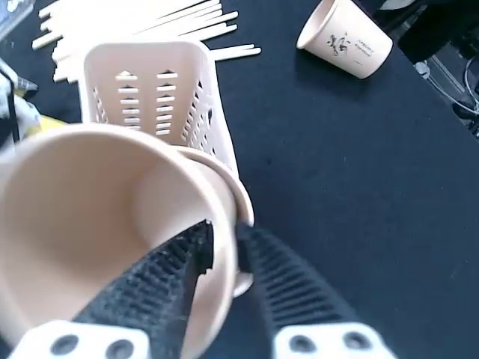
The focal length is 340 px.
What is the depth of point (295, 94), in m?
0.36
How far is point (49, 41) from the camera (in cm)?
30.7
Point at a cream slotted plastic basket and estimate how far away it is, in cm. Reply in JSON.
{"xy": [146, 71], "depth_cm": 21.5}
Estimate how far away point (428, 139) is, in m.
0.41
